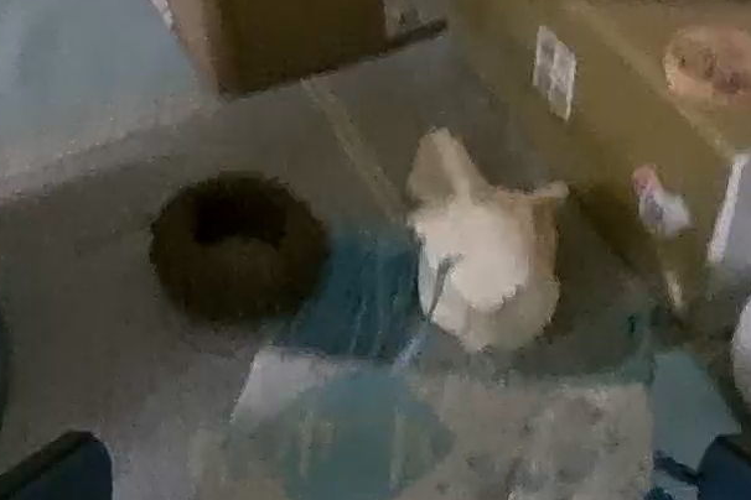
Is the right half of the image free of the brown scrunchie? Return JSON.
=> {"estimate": "yes"}
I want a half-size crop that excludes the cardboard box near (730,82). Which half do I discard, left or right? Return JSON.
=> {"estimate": "right"}
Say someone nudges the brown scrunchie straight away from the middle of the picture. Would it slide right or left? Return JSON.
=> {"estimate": "left"}
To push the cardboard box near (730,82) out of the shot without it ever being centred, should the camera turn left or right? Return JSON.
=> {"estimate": "left"}
